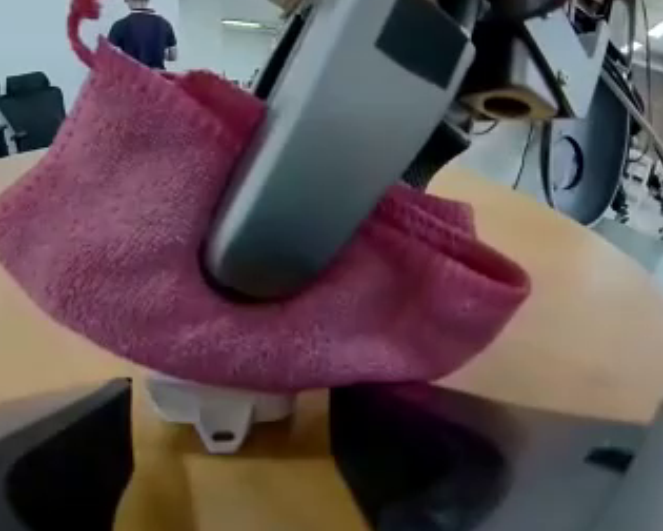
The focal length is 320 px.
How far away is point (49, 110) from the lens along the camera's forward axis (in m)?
1.618

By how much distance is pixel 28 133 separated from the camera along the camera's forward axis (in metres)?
1.498

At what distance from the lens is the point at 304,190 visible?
80 mm

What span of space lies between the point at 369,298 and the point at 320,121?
0.056 m

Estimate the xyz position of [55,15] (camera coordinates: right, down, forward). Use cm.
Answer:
(-214.1, -206.4, 146.3)

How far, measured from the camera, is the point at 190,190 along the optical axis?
0.074m

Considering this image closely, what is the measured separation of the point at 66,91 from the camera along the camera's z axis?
5.947 feet

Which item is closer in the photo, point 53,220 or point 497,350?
point 53,220

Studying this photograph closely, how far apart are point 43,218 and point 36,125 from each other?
273.2cm

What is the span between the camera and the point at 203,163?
0.230 ft

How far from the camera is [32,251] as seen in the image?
64 mm

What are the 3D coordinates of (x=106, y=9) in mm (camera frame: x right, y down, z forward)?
(-1919, -2357, 1839)

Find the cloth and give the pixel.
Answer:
(131, 251)

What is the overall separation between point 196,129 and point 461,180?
457mm

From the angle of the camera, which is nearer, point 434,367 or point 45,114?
point 434,367

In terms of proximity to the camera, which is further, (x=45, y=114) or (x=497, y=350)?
(x=45, y=114)

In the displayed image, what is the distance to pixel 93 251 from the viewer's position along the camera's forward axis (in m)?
0.068

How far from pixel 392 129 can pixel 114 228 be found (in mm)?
78
